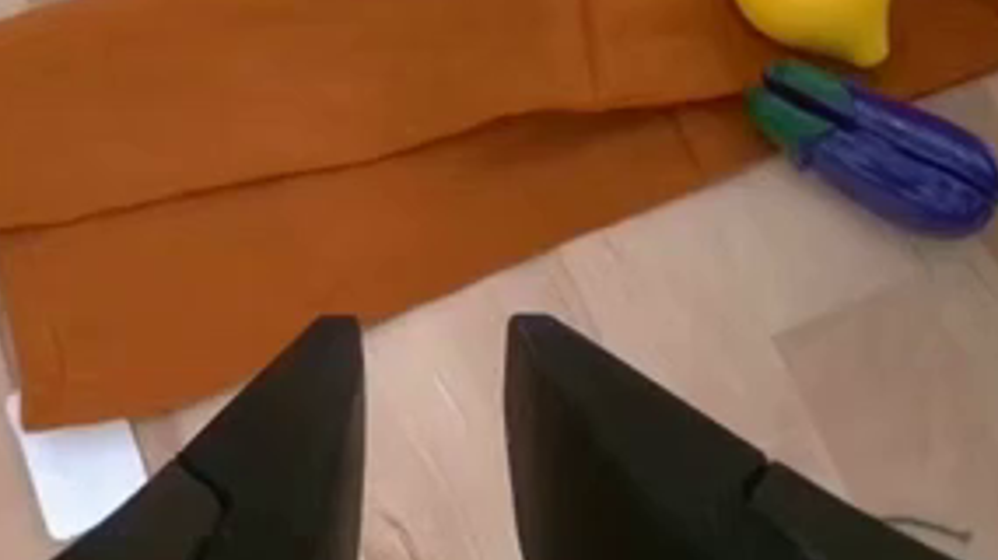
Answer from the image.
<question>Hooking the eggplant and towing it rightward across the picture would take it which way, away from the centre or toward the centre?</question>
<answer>Away from the centre.</answer>
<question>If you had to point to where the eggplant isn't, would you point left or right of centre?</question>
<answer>Left.</answer>
